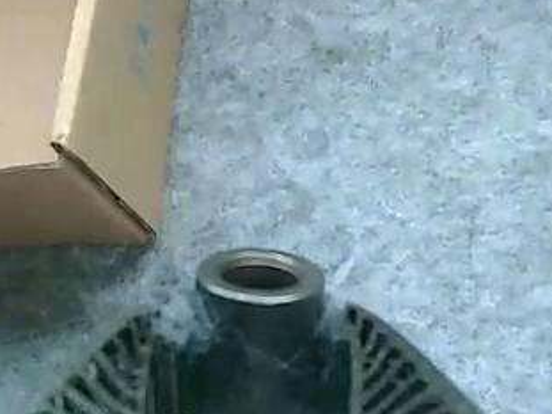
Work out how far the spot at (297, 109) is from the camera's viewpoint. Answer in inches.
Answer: 8.6 inches
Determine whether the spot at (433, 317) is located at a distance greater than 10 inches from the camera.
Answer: no
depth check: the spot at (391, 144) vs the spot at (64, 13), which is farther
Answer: the spot at (64, 13)
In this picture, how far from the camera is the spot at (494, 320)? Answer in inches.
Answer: 7.3 inches
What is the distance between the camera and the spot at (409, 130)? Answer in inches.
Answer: 8.2 inches
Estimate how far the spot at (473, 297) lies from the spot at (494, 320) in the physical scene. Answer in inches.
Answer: 0.3 inches
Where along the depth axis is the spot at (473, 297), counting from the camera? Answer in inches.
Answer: 7.4 inches
